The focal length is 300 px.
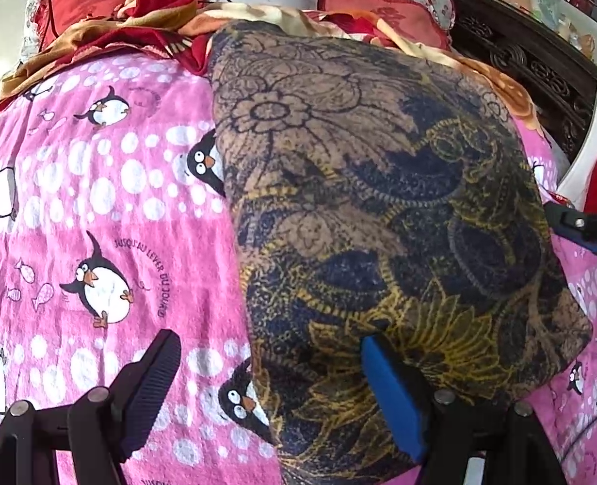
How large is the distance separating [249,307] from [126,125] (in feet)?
0.51

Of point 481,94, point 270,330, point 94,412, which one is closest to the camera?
point 94,412

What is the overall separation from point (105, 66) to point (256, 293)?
262mm

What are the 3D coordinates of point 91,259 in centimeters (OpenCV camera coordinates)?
(-12.4, 0.9, 14.8)

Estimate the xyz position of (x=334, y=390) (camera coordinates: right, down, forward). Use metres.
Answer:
(0.015, 0.056, 0.103)

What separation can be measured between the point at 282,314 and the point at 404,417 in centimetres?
5.7

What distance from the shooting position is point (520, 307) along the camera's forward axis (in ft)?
0.43

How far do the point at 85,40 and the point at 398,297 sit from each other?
1.105 ft

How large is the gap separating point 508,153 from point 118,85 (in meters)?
0.30

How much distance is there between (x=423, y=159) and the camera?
0.453 feet

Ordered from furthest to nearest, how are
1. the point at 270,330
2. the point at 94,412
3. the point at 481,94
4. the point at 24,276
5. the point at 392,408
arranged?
the point at 481,94, the point at 24,276, the point at 270,330, the point at 392,408, the point at 94,412

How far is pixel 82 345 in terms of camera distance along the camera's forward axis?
127 mm

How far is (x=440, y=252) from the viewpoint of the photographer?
129mm

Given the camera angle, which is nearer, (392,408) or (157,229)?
(392,408)

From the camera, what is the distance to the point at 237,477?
0.350 feet

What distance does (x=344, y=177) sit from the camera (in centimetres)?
12.4

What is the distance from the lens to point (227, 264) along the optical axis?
162mm

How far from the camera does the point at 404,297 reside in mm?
115

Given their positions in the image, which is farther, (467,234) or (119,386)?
(467,234)

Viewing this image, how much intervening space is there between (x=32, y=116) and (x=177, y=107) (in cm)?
14.6

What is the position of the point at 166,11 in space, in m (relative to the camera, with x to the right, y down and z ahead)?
(-0.126, -0.240, 0.212)

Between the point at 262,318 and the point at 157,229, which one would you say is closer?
the point at 262,318

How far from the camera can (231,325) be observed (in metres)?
0.15
